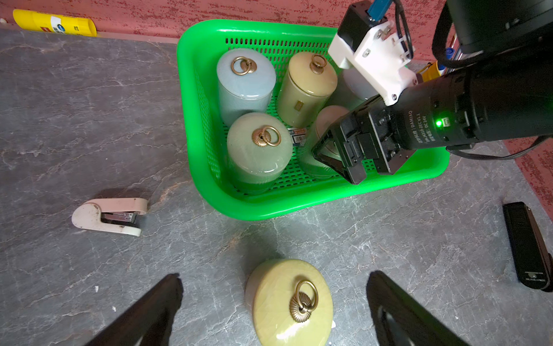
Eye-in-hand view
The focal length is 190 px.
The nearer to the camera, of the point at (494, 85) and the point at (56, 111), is the point at (494, 85).
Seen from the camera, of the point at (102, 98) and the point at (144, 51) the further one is the point at (144, 51).
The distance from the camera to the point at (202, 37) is 26.3 cm.
